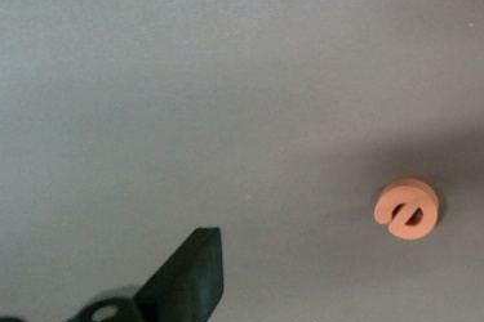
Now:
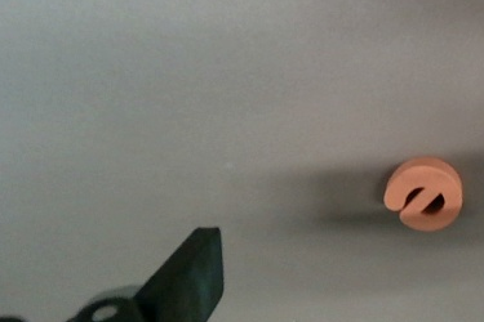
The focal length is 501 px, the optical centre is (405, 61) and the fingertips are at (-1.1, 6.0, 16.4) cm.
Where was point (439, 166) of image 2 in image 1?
[418, 186]
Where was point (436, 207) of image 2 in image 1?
[417, 219]
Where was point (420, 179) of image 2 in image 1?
[402, 197]
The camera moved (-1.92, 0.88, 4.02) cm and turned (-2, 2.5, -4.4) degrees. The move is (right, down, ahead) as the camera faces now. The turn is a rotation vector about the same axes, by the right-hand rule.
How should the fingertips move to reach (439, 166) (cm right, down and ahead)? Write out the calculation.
Match in image 1: (418, 186)
Lens distortion: small
With the camera's turn undone = (418, 186) rotated by (2, -2.5, 4.4) degrees = (387, 167)
Parallax in x = 387 - 439 = -52 px
Pixels from centre = 387 - 405 = -18 px
Depth = (focal length * move right - pixels from centre * move ahead) / parallax = (501 * (-1.92) - (-18) * 4.02) / (-52) = (-961.92 - (-72.36)) / (-52) = -889.56 / (-52) = 17.1 cm
Right of the camera = (x - centre x) * depth / focal length = (439 - 405) * 17.1 / 501 = 1.2 cm
Down from the camera = (y - centre y) * depth / focal length = (166 - 61) * 17.1 / 501 = 3.6 cm
Offset = (right, down, depth) - fingertips = (1.2, 3.6, 17.1) - (-1.1, 6.0, 16.4) = (2.3, -2.4, 0.7) cm
If I closed now, would that point be between the fingertips? no
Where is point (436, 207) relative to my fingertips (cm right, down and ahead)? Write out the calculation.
Match in image 1: (417, 219)
Lens distortion: small
With the camera's turn undone = (417, 219) rotated by (2, -2.5, 4.4) degrees = (384, 200)
Parallax in x = 384 - 436 = -52 px
Pixels from centre = 384 - 405 = -21 px
Depth = (focal length * move right - pixels from centre * move ahead) / parallax = (501 * (-1.92) - (-21) * 4.02) / (-52) = (-961.92 - (-84.42)) / (-52) = -877.5 / (-52) = 16.9 cm
Right of the camera = (x - centre x) * depth / focal length = (436 - 405) * 16.9 / 501 = 1.0 cm
Down from the camera = (y - centre y) * depth / focal length = (207 - 61) * 16.9 / 501 = 4.9 cm
Offset = (right, down, depth) - fingertips = (1.0, 4.9, 16.9) - (-1.1, 6.0, 16.4) = (2.1, -1.1, 0.5) cm
If I closed now, would that point be between the fingertips? maybe
